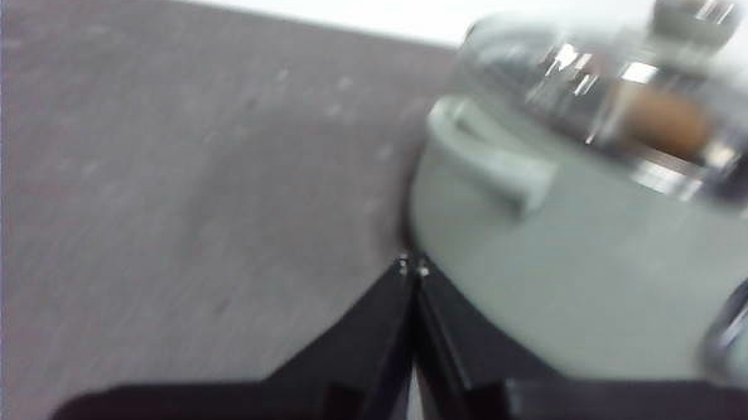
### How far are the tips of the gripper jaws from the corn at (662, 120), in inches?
12.1

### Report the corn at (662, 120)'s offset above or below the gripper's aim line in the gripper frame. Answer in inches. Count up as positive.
-1.6

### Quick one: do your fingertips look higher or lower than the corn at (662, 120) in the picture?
lower

